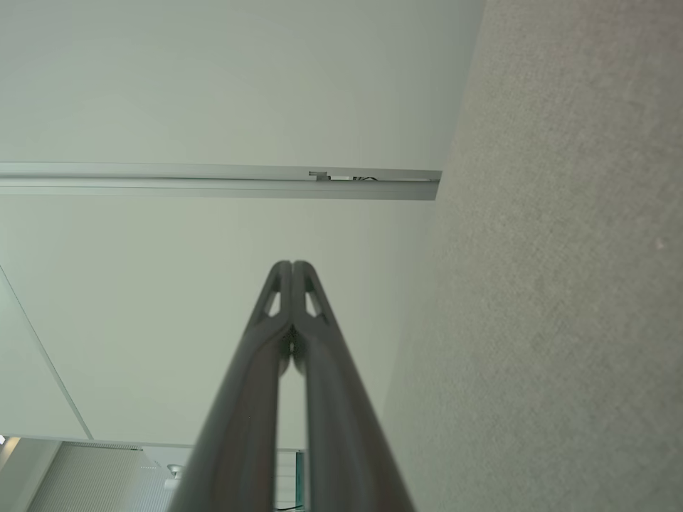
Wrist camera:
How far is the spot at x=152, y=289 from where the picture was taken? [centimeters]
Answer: 82.3 centimeters from the camera.
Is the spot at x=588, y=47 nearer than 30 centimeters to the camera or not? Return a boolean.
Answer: true
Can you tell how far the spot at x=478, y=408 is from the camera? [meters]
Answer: 0.283 meters, roughly.
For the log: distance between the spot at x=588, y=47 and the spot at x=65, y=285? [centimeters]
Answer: About 104.1 centimeters, straight-line.
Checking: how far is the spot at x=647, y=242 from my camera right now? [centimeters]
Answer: It's about 15.4 centimeters away.
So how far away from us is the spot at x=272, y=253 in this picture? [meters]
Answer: 0.779 meters, roughly.
